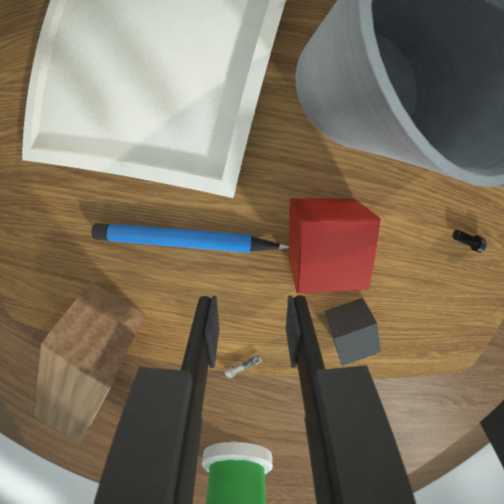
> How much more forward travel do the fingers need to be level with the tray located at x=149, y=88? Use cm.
Around 5.4 cm to go.
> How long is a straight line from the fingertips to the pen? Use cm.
Around 6.3 cm to the pen.
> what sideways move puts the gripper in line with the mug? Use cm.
About 9.6 cm to the right.
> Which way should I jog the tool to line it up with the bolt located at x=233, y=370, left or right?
Should be left.
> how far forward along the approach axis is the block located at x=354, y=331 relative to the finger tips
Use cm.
Estimated 2.5 cm.
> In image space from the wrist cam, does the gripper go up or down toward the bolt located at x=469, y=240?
Head up to aim at the bolt located at x=469, y=240.
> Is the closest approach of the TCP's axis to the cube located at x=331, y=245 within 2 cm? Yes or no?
no
